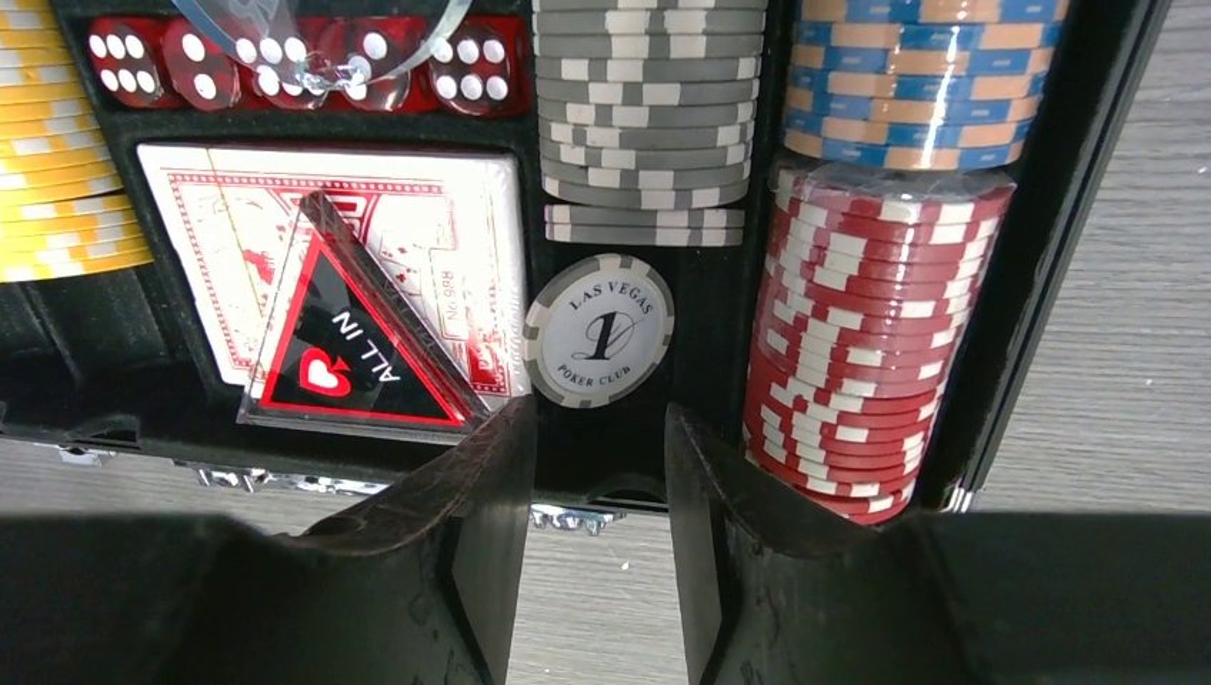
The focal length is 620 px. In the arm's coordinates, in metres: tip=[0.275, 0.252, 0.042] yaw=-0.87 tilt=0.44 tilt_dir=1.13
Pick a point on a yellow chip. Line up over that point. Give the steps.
Yellow chip: pixel (39, 271)
Where the gripper would land: (601, 401)
Error right in the picture ≈ -0.124 m
Error up in the picture ≈ 0.035 m
Picture right, in the arm's axes = (cos(yaw), sin(yaw)) = (cos(-0.87), sin(-0.87)) = (0.645, -0.764)
Picture up, in the arm's axes = (-sin(yaw), cos(yaw)) = (0.764, 0.645)
Move = error right × picture right + error up × picture up = -0.124 × (0.645, -0.764) + 0.035 × (0.764, 0.645) = (-0.053, 0.117) m
Target = tip + move = (0.275, 0.252) + (-0.053, 0.117) = (0.222, 0.369) m
Length of the move = √((-0.053)² + 0.117²) = 0.128 m
Lined up already (within 0.02 m)? 0.128 ≥ 0.02, so no
